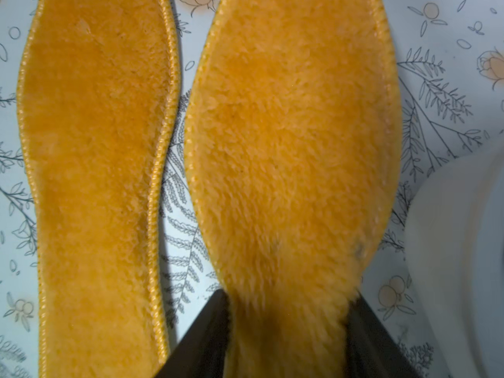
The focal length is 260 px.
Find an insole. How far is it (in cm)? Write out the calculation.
Pixel: (99, 83)
Endpoints: (24, 153), (165, 153)
Size in pixels = 165 - 24 = 141 px
Real size ≈ 6.7 cm
Distance = focal length × real size / size in pixels = 260 × 6.7 / 141 = 12.4 cm
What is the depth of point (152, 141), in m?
0.129
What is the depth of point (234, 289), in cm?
8.2
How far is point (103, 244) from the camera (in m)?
0.121
